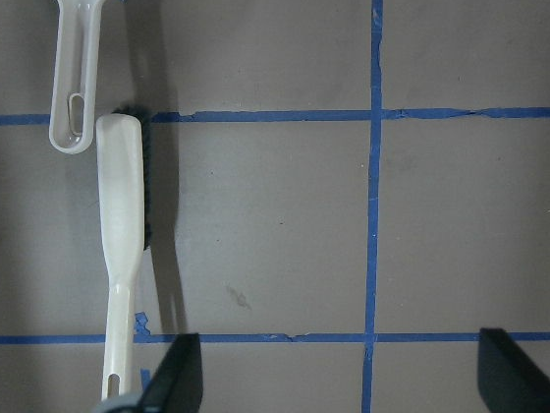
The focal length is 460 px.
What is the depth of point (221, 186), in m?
0.457
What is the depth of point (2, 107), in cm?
44.3
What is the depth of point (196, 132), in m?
0.445
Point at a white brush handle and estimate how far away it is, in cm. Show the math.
Location: (120, 152)
Endpoints: (119, 114), (125, 392)
Apparent size = √((125 − 119)² + (392 − 114)²) = 278 px
Actual size ≈ 24.8 cm
Distance from the camera = focal length × actual size / apparent size = 460 × 24.8 / 278 = 41.0 cm
